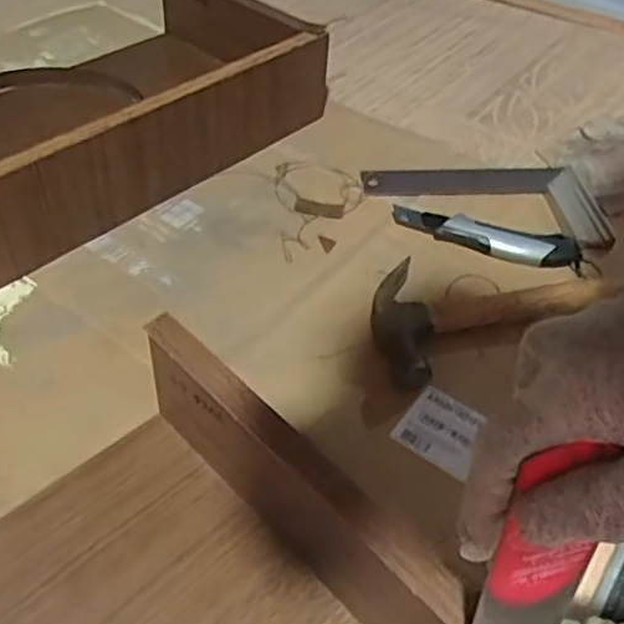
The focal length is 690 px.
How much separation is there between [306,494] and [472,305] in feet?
0.979

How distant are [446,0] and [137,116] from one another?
71.1cm

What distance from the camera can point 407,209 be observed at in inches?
29.05

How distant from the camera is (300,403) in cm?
57.5

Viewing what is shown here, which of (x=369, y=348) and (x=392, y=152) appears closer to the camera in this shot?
(x=369, y=348)

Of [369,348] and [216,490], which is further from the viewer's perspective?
[369,348]

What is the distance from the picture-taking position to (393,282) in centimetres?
64.3

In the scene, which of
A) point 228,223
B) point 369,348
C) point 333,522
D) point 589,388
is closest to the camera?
point 589,388

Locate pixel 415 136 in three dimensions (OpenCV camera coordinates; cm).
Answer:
(13.0, -22.0, 86.3)

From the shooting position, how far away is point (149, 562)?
44.8 cm

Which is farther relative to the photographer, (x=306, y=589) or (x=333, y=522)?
(x=306, y=589)

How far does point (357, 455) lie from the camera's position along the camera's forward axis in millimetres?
551

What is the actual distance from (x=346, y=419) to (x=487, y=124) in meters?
0.503

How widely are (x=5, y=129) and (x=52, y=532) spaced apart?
1.743ft

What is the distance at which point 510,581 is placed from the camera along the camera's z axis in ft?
0.966

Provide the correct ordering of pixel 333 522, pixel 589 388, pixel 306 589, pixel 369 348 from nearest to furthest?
pixel 589 388 → pixel 333 522 → pixel 306 589 → pixel 369 348

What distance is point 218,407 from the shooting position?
17.31 inches

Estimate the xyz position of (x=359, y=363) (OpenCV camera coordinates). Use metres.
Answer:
(0.041, 0.045, 0.602)

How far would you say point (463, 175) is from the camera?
79.9 centimetres

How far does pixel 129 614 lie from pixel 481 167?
24.34 inches

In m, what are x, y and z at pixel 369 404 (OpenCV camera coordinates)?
(0.048, 0.077, 0.580)

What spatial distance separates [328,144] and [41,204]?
355mm

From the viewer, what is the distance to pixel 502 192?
2.570ft
